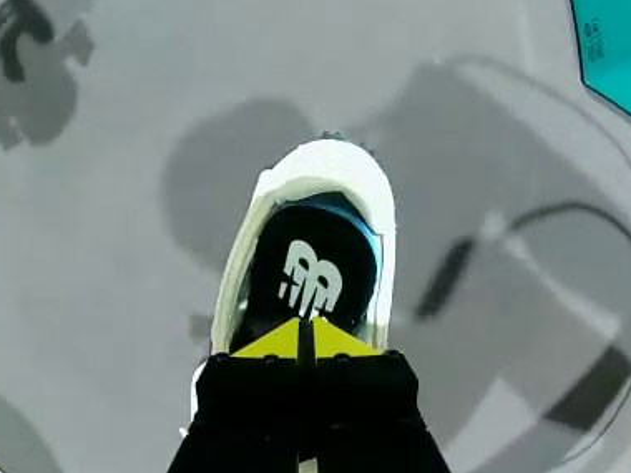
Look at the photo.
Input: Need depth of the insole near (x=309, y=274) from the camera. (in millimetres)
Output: 162 millimetres from the camera.
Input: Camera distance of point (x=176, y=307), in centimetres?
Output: Maybe 23.9 centimetres.
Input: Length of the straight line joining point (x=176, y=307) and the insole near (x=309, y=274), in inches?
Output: It's about 5.1 inches.
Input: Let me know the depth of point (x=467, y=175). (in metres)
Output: About 0.252 metres.
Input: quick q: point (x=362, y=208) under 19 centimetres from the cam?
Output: Yes
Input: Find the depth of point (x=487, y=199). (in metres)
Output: The depth is 0.254 metres.
